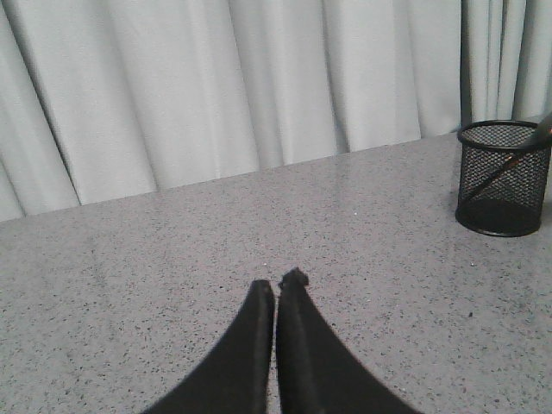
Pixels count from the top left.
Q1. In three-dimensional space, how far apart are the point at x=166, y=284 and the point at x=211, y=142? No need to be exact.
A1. 25 centimeters

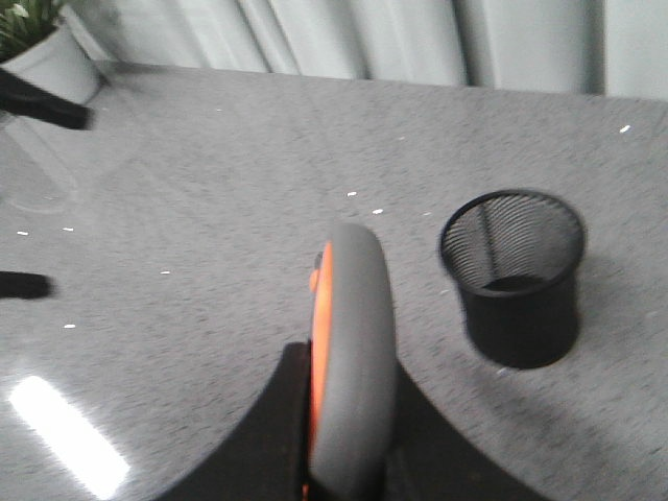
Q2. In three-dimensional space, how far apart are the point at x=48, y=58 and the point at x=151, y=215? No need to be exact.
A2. 48 centimeters

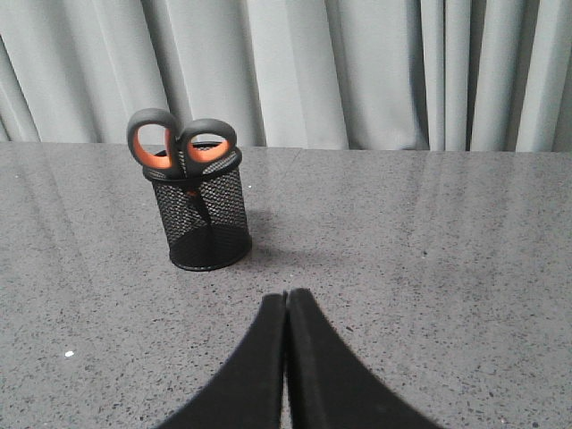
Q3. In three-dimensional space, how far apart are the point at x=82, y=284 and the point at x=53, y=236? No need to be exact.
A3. 11 centimeters

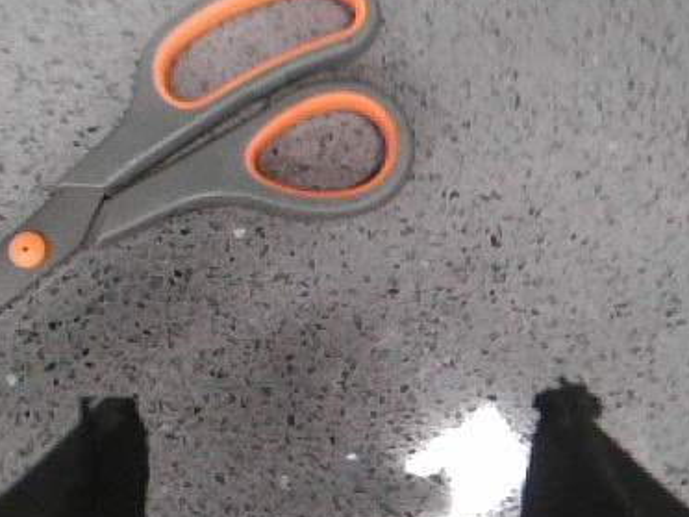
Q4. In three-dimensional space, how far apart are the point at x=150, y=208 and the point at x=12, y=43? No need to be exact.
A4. 7 centimeters

